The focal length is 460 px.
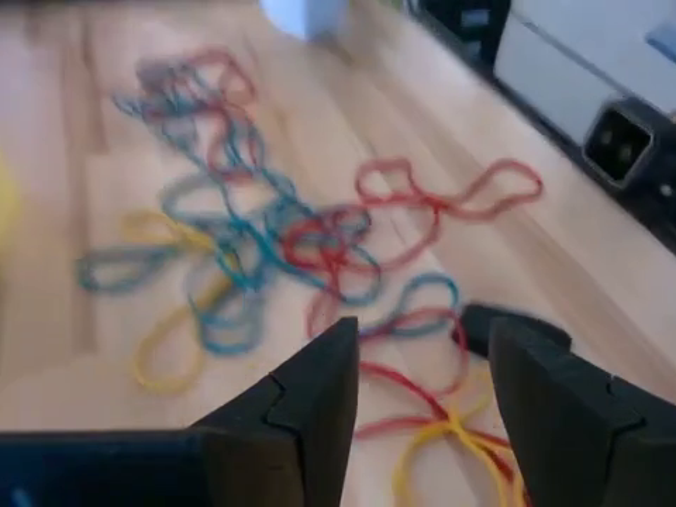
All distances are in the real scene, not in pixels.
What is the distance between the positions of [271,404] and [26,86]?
0.416m

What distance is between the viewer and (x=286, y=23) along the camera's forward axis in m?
0.445

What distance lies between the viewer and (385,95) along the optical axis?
1.241ft

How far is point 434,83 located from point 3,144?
32.3cm

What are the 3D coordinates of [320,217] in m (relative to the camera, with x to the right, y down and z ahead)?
(-0.010, -0.022, 0.281)

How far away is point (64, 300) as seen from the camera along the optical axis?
0.242 m

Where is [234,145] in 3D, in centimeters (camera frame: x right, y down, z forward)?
(-7.2, -7.5, 32.9)

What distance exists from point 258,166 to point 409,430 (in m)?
0.198

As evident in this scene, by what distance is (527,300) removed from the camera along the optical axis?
0.239 meters

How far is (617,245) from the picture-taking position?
266 mm

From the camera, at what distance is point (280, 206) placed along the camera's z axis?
28.8 centimetres

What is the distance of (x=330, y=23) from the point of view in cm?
45.2

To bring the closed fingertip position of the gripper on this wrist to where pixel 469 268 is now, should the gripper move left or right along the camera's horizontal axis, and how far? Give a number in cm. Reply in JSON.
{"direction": "right", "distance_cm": 5.4}

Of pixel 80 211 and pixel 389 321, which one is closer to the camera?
pixel 389 321

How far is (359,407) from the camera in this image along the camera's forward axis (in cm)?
20.2

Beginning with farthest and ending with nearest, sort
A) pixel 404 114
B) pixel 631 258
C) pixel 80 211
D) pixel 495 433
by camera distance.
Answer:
pixel 404 114
pixel 80 211
pixel 631 258
pixel 495 433

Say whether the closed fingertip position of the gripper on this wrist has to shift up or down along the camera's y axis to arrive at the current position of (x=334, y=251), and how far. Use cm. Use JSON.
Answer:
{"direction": "up", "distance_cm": 2.1}

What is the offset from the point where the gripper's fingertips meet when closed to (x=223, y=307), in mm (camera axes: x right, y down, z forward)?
(-79, 8, 131)

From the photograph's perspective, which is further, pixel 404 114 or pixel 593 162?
pixel 404 114

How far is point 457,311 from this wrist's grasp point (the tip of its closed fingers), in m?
0.133

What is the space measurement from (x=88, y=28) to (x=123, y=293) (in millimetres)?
330

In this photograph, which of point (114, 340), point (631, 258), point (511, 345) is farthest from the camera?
point (631, 258)

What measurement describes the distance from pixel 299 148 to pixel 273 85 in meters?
0.091

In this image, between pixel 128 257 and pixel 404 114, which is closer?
pixel 128 257

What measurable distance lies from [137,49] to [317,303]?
1.059 ft

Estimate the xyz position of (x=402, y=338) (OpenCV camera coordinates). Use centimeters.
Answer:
(3.2, 4.2, 22.4)

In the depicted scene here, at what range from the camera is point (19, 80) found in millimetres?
383
